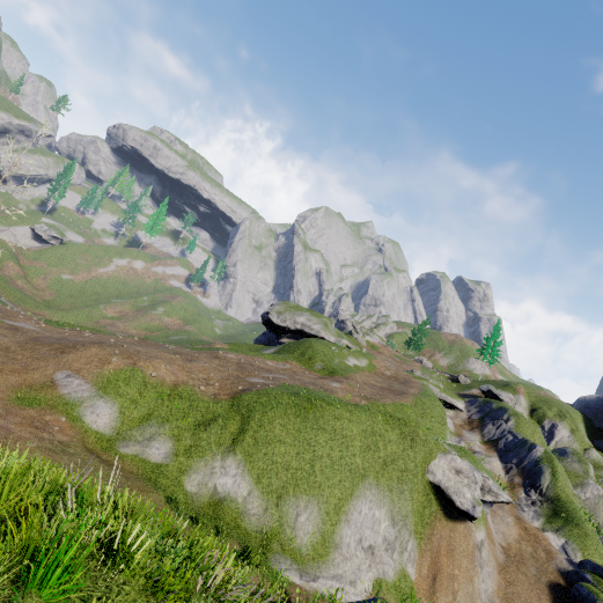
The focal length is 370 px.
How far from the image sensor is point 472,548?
1902 cm

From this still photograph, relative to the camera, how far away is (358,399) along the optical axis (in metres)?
26.8

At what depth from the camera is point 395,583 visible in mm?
16893

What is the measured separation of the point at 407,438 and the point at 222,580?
1538cm

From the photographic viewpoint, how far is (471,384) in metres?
55.3

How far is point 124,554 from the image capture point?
5928 millimetres

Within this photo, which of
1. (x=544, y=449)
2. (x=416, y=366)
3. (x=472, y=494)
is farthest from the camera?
(x=416, y=366)

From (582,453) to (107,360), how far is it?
51.3 meters

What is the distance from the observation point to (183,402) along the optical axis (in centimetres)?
1975

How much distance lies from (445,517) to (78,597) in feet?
62.7

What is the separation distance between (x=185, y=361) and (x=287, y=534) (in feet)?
40.2

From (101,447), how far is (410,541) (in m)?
15.3

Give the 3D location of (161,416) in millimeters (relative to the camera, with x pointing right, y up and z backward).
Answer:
(-6862, -5657, -18543)

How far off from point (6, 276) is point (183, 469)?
70.9 metres

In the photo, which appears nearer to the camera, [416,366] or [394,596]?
[394,596]

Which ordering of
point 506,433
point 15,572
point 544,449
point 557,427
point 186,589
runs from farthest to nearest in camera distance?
point 557,427
point 506,433
point 544,449
point 186,589
point 15,572

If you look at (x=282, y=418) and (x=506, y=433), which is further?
(x=506, y=433)

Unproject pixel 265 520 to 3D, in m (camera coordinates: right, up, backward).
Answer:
(-1.54, -9.57, -16.31)

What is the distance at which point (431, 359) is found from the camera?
2992 inches

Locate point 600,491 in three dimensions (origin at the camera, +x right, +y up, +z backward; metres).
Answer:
(29.34, -18.66, -35.40)

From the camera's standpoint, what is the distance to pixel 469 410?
144 ft

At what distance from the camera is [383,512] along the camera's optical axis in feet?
60.5
